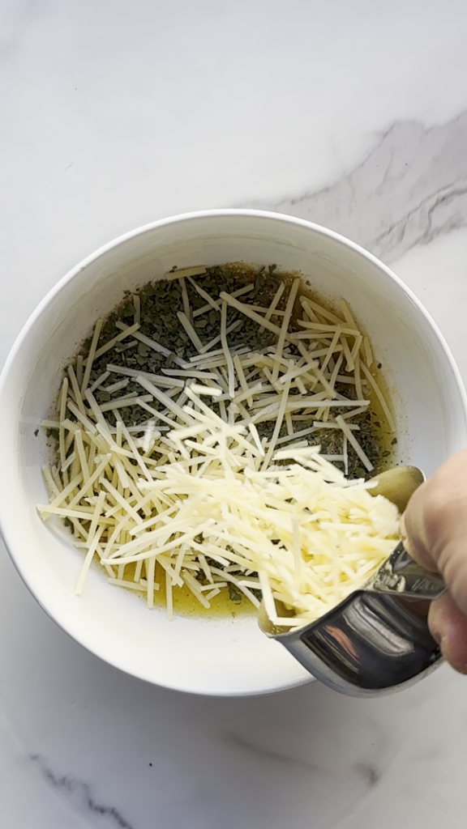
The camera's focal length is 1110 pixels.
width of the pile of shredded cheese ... 11.7 centimetres
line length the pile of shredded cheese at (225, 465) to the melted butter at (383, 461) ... 6.5 centimetres
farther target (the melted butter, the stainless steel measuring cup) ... the melted butter
